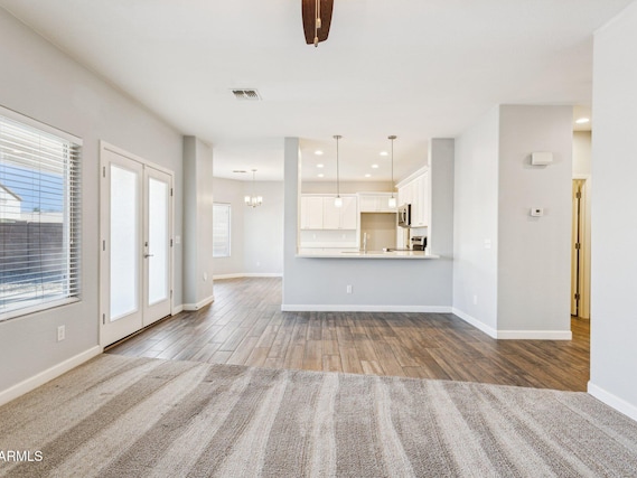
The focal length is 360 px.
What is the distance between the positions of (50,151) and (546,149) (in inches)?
198

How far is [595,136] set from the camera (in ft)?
8.84

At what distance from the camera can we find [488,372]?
3.16 metres

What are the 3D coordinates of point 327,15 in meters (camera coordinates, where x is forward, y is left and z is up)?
(2.08, -0.05, 1.30)

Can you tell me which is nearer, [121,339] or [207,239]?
[121,339]

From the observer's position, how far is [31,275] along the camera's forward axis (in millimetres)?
2820

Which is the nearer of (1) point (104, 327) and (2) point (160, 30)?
(2) point (160, 30)

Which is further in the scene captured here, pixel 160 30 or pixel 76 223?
pixel 76 223

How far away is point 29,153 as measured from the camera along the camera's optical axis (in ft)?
9.10

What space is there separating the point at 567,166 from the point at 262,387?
4104mm

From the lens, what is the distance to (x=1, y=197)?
2527 millimetres

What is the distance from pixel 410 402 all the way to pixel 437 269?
3.43m

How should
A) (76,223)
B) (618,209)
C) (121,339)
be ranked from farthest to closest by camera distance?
(121,339) > (76,223) > (618,209)

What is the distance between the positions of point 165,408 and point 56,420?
64cm

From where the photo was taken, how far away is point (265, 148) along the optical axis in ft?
21.1

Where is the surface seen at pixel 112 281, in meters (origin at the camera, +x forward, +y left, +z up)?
(3.87, 2.22, -0.46)

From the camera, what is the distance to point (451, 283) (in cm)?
566

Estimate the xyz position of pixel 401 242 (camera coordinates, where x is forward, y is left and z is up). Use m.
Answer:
(8.87, -2.06, -0.08)

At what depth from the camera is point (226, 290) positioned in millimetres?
7826

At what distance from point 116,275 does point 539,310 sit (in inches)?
191

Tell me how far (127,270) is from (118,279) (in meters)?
0.20

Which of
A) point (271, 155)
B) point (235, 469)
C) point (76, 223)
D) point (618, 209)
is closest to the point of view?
point (235, 469)

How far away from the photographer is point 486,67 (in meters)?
3.27
